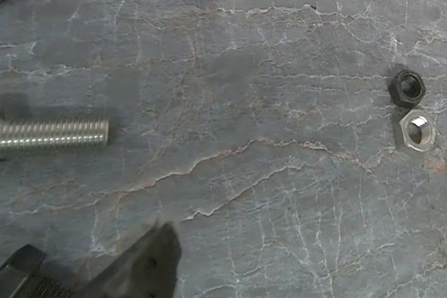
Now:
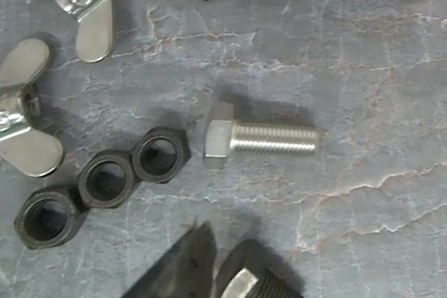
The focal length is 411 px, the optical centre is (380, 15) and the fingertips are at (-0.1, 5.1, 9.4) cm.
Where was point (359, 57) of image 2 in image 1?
[160, 52]
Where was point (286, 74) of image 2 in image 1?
[74, 77]
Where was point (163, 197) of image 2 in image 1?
out of view
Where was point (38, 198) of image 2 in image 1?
out of view
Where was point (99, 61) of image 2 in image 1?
out of view
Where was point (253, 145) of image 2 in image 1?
[23, 143]
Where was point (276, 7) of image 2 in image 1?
[62, 15]
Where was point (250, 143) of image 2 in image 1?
[20, 141]
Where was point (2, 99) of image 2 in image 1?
out of view
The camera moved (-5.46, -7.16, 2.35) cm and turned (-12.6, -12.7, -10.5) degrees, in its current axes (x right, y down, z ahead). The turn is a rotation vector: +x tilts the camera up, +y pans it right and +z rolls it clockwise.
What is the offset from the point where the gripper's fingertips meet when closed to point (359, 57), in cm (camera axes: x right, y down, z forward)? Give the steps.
Same point in image 1: (160, 52)
Lens distortion: small
Corrected for the turn = (160, 52) rotated by (12.6, 12.7, 10.5) degrees = (269, -68)
Disparity in y = -68 - 57 = -125 px
Pixels from centre = -68 - 15 = -83 px
Depth = (focal length * move down - pixels from centre * move ahead) / disparity = (411 * (-7.16) - (-83) * 2.35) / (-125) = (-2942.76 - (-195.05)) / (-125) = -2747.71 / (-125) = 22.0 cm
Right of the camera = (x - centre x) * depth / focal length = (359 - 380) * 22.0 / 411 = -1.1 cm
Down from the camera = (y - centre y) * depth / focal length = (57 - 15) * 22.0 / 411 = 2.2 cm
Offset = (right, down, depth) - fingertips = (-1.1, 2.2, 22.0) - (-0.1, 5.1, 9.4) = (-1.0, -2.9, 12.6) cm
Between the fingers? no
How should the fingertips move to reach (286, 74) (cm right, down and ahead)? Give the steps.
Same point in image 1: (74, 77)
Lens distortion: small
Corrected for the turn = (74, 77) rotated by (12.6, 12.7, 10.5) degrees = (199, -58)
Disparity in y = -58 - 74 = -132 px
Pixels from centre = -58 - 15 = -73 px
Depth = (focal length * move down - pixels from centre * move ahead) / disparity = (411 * (-7.16) - (-73) * 2.35) / (-132) = (-2942.76 - (-171.55)) / (-132) = -2771.21 / (-132) = 21.0 cm
Right of the camera: about -4.8 cm
Down from the camera: about 2.8 cm
Offset = (right, down, depth) - fingertips = (-4.8, 2.8, 21.0) - (-0.1, 5.1, 9.4) = (-4.7, -2.3, 11.6) cm
Between the fingers? no
